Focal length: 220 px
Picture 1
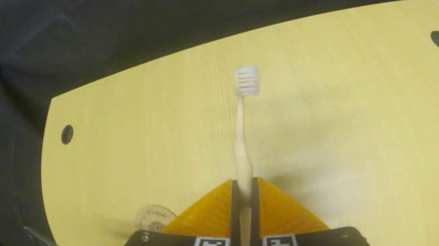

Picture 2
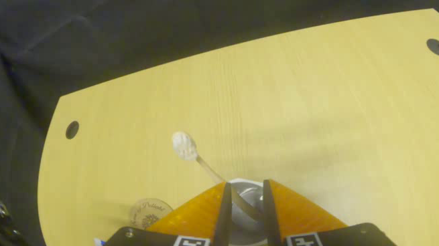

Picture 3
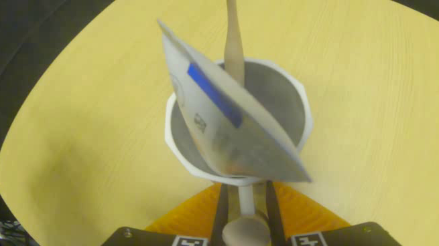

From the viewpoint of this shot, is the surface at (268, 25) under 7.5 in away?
no
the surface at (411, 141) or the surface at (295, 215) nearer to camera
the surface at (295, 215)
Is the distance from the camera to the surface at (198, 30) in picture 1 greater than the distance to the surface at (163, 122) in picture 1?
yes
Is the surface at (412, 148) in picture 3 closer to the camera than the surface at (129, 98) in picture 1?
yes
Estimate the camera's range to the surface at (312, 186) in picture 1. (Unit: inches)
approximately 9.7 in
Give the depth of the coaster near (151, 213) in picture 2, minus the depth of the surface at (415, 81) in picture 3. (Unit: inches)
4.1 in
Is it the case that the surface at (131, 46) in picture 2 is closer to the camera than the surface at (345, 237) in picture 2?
no
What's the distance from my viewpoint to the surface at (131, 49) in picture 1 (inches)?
approximately 20.5 in
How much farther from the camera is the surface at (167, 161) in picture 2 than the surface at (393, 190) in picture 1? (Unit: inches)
5.2 in
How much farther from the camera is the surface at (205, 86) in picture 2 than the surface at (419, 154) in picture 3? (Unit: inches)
9.5 in
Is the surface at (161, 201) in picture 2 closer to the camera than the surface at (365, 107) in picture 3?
no
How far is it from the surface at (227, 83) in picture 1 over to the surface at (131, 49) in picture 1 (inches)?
approximately 13.1 in
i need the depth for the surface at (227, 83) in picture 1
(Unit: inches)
approximately 13.8 in
